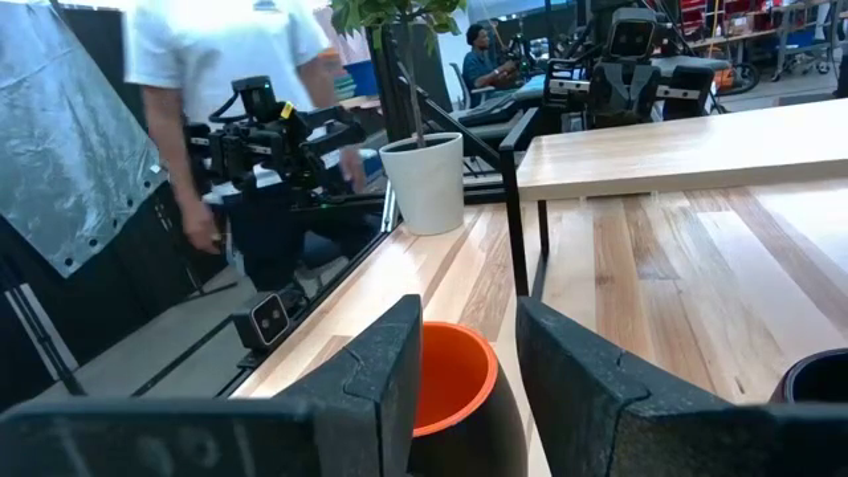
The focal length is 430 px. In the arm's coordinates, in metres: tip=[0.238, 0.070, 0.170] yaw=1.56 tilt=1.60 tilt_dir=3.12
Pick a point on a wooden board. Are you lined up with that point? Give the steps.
Wooden board: pixel (766, 146)
Going straight down, the gripper lands: below the picture
Offset right in the picture ≈ 0.240 m
Offset up in the picture ≈ 0.226 m
Picture right, in the arm's axes = (cos(yaw), sin(yaw)) = (cos(1.56), sin(1.56)) = (0.011, 1.000)
Picture up, in the arm's axes = (-sin(yaw), cos(yaw)) = (-1.000, 0.011)
Move = offset right × picture right + offset up × picture up = 0.240 × (0.011, 1.000) + 0.226 × (-1.000, 0.011) = (-0.223, 0.242) m
New position = tip + move = (0.238, 0.070) + (-0.223, 0.242) = (0.015, 0.312) m
Distance to move = √((-0.223)² + 0.242²) = 0.329 m
Lined up (within 0.02 m)? 0.329 ≥ 0.02, so no
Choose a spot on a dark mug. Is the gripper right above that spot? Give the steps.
Dark mug: pixel (814, 383)
Going straight down, the gripper lands: below the picture
Offset right in the picture ≈ 0.134 m
Offset up in the picture ≈ 0.049 m
Picture right, in the arm's axes = (cos(yaw), sin(yaw)) = (cos(1.56), sin(1.56)) = (0.011, 1.000)
Picture up, in the arm's axes = (-sin(yaw), cos(yaw)) = (-1.000, 0.011)
Move = offset right × picture right + offset up × picture up = 0.134 × (0.011, 1.000) + 0.049 × (-1.000, 0.011) = (-0.048, 0.135) m
New position = tip + move = (0.238, 0.070) + (-0.048, 0.135) = (0.190, 0.205) m
Distance to move = √((-0.048)² + 0.135²) = 0.143 m
Lined up (within 0.02 m)? 0.143 ≥ 0.02, so no
